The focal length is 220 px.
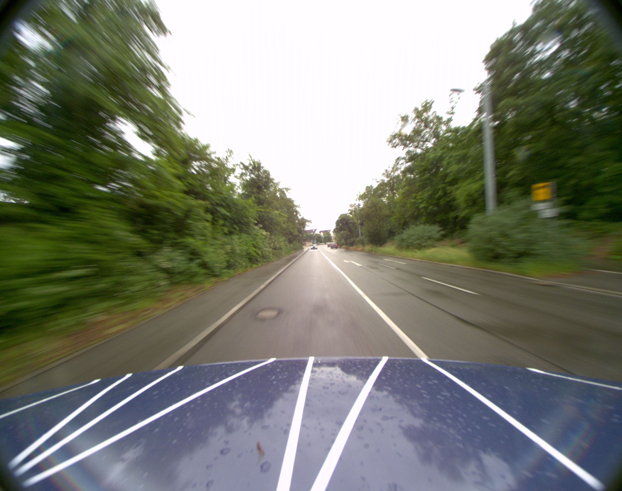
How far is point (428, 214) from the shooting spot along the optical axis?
2629cm

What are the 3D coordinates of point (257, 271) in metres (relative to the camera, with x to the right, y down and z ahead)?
(-3.21, 1.38, 12.74)

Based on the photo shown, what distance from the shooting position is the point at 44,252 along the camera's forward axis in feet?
12.1

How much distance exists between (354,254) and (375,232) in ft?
26.1

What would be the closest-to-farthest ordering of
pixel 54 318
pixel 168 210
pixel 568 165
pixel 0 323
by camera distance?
pixel 0 323, pixel 54 318, pixel 168 210, pixel 568 165

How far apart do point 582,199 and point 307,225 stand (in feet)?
180

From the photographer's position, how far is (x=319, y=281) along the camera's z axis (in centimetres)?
940

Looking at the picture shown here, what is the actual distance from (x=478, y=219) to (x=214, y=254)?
40.4 ft

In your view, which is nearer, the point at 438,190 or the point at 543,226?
the point at 543,226

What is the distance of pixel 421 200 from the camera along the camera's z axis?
2767 cm

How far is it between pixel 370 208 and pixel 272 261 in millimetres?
16955

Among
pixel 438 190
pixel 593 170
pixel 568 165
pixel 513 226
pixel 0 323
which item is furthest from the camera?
pixel 438 190

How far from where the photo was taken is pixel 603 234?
1167cm

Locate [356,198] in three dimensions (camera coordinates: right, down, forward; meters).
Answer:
(15.73, -17.70, 78.15)

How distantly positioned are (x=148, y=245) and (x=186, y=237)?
1567 mm

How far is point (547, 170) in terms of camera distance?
14164 mm

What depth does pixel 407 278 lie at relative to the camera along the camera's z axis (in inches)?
336

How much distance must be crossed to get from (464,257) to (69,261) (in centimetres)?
1396

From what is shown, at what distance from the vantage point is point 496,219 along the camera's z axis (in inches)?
357

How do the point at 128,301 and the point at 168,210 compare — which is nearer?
the point at 128,301

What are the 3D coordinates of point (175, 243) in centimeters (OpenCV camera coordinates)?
(-515, -15, 823)

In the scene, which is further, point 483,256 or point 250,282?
point 483,256

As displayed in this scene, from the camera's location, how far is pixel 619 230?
11088 millimetres
